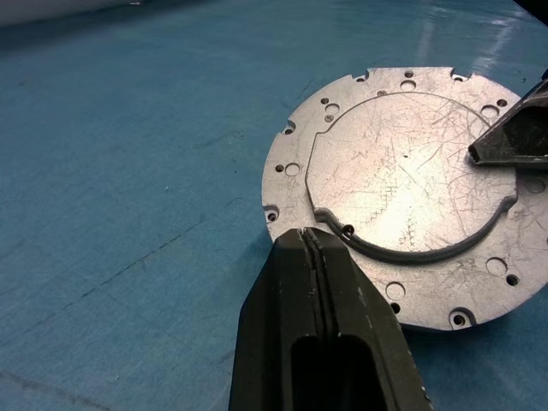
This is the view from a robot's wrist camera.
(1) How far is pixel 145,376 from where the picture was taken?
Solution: 0.10 meters
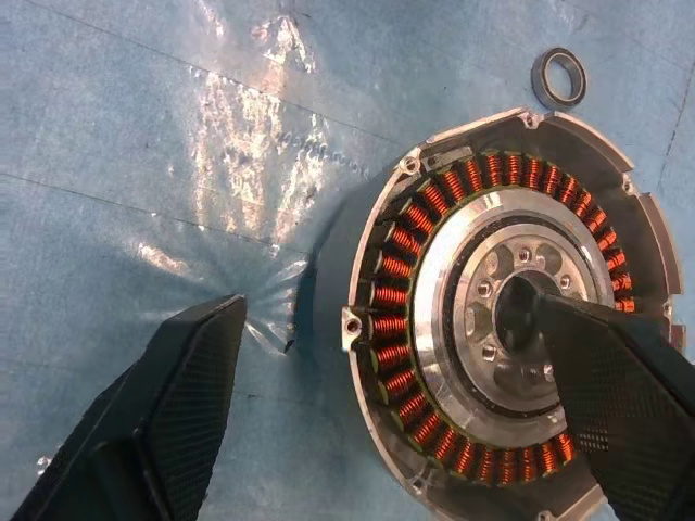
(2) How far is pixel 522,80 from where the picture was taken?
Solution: 0.15 meters
